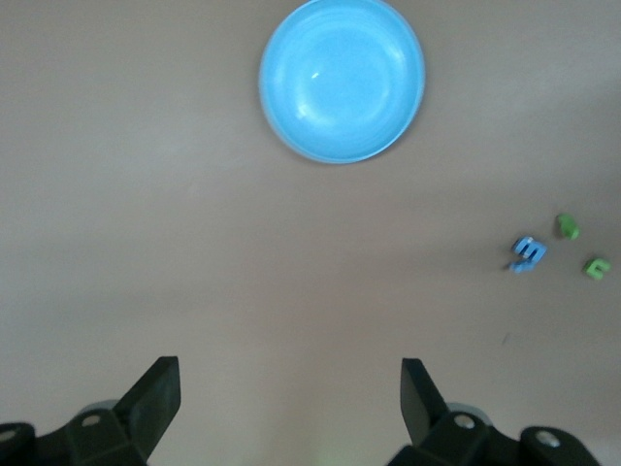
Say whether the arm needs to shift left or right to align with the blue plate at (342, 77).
right
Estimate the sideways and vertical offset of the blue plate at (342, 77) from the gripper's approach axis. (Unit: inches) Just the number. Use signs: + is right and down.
(1.8, -9.4)
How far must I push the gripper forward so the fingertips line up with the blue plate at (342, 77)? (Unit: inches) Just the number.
13.3
